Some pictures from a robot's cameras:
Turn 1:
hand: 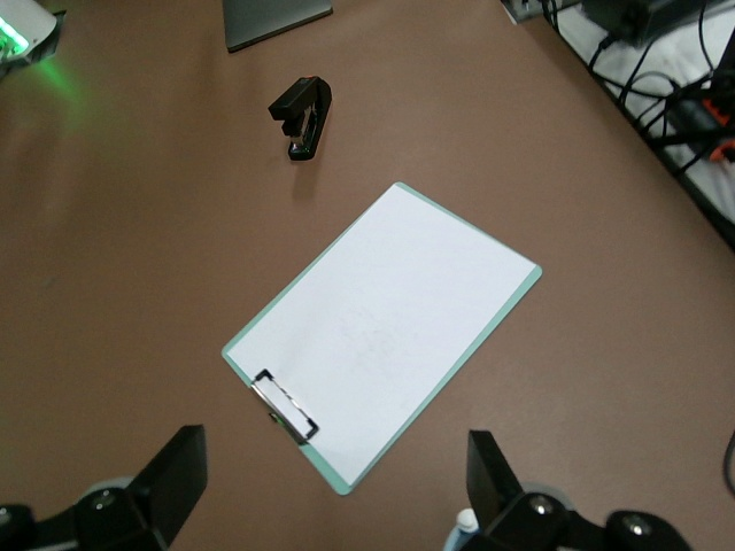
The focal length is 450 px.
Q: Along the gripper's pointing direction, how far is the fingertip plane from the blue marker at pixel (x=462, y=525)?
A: 4.3 inches
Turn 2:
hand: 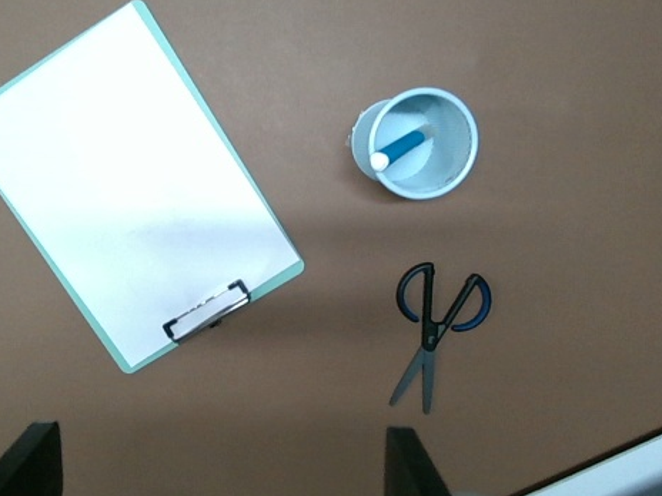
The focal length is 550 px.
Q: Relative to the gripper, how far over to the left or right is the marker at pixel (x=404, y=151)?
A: right by 5.7 inches
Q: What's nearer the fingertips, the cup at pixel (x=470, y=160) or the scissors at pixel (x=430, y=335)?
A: the cup
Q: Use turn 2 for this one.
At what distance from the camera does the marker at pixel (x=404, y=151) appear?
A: 20.5 inches
